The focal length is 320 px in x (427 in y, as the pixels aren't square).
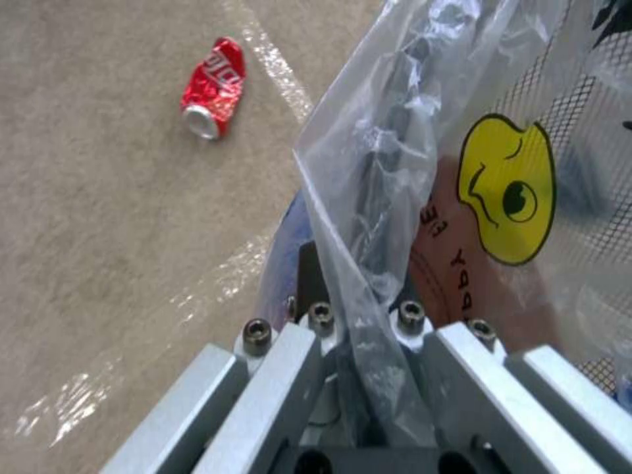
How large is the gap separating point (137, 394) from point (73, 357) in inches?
3.17

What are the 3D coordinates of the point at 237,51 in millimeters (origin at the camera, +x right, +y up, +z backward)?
(-126, 223, -513)

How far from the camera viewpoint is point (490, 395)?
0.068 metres

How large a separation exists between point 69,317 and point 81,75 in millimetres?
289

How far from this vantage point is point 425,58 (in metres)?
0.118

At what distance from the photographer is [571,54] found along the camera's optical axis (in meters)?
0.142

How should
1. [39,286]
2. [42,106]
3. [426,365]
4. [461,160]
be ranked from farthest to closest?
[42,106] > [39,286] > [461,160] > [426,365]

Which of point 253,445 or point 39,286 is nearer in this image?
point 253,445

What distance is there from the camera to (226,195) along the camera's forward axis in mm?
473

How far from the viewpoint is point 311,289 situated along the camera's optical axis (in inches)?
4.36

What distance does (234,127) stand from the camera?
0.514 meters

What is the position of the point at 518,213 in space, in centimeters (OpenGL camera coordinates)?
(11.7, 1.0, -18.5)

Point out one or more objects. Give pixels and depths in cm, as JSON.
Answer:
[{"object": "crushed red can", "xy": [214, 86], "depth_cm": 50.8}]

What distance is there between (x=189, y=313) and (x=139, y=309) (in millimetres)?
60

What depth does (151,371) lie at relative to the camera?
1.246 feet

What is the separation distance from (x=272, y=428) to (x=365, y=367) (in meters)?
0.037

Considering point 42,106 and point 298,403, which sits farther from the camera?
point 42,106

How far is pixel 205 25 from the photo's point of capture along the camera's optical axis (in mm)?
573
